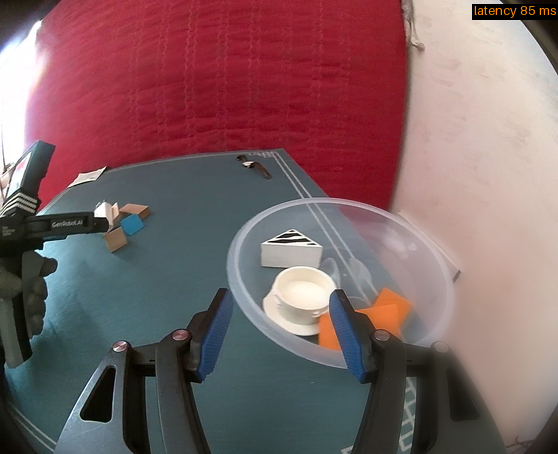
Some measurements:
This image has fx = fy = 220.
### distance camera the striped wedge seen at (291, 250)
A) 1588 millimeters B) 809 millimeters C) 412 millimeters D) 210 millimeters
D)

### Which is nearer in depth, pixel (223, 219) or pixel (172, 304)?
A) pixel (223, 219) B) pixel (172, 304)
B)

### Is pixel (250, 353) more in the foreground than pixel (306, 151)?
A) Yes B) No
A)

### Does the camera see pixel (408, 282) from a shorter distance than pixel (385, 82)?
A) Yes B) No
A)

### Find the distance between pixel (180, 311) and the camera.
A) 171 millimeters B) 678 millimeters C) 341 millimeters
A)

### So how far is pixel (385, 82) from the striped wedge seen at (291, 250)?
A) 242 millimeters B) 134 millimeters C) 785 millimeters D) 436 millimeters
C)

